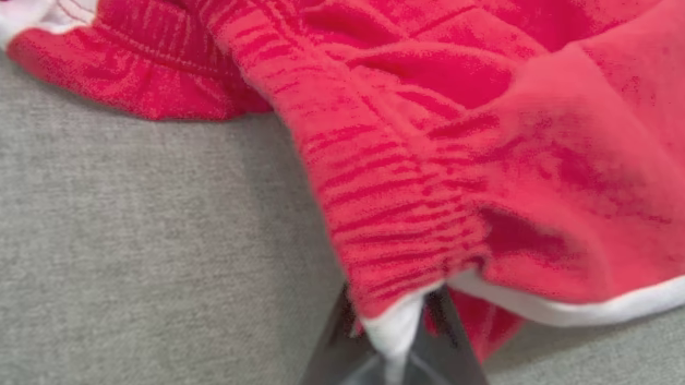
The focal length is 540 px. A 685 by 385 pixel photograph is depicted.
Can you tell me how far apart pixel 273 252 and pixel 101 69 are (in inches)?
2.67

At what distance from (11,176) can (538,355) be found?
146 mm

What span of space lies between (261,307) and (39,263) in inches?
1.95

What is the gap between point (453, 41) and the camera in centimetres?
16.8

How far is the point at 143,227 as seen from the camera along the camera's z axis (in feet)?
0.43

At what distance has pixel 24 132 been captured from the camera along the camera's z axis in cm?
13.7

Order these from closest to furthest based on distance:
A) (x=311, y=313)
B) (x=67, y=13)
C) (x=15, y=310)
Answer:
(x=15, y=310)
(x=311, y=313)
(x=67, y=13)

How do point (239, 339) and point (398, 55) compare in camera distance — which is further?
point (398, 55)

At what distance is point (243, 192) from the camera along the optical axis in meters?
0.15

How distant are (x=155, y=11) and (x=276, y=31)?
0.121ft

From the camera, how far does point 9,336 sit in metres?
0.11

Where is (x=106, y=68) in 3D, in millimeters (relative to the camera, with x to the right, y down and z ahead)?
(-63, -33, 149)

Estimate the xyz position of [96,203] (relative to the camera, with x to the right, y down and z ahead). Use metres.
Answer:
(-0.059, 0.003, 0.131)

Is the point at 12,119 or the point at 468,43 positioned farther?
the point at 468,43

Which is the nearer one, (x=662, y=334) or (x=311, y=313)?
(x=311, y=313)

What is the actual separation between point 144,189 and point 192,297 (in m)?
0.03

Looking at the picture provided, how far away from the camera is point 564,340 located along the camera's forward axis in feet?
0.50

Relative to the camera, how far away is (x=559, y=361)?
149 mm

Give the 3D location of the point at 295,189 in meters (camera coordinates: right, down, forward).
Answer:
(-0.013, -0.001, 0.152)

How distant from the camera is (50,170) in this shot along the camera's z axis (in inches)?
5.22

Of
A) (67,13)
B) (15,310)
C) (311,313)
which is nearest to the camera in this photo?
(15,310)

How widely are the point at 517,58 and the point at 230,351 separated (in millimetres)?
123

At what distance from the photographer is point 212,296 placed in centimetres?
12.7
